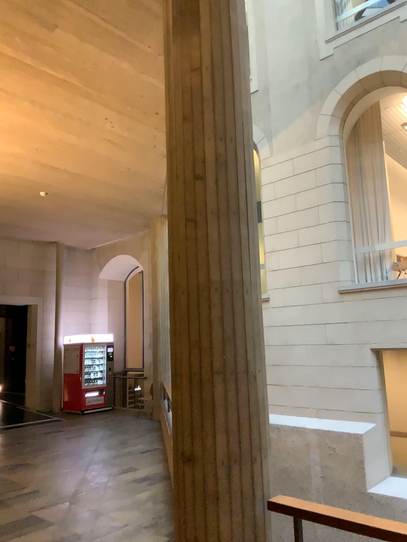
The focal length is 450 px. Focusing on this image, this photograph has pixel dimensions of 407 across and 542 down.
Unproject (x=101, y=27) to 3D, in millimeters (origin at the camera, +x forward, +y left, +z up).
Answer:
(4406, 986, 2326)

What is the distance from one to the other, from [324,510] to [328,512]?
0.09 ft

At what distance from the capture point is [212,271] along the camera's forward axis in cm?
240

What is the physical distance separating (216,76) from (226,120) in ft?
0.91

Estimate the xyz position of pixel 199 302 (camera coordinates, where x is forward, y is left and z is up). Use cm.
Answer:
(240, 2, -20)

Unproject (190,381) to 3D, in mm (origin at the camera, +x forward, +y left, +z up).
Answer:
(2383, 63, -614)

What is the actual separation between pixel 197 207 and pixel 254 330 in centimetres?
74

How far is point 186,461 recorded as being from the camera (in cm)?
233

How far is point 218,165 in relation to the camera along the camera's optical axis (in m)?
2.52

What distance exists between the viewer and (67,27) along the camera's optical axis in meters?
4.32

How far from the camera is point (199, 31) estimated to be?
2662mm

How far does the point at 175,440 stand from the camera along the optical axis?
2.39 meters

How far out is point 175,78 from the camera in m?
2.68

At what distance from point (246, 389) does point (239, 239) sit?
2.62 feet

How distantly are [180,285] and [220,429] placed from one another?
77cm

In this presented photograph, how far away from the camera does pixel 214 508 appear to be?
7.24 feet

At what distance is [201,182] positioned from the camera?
2.51m
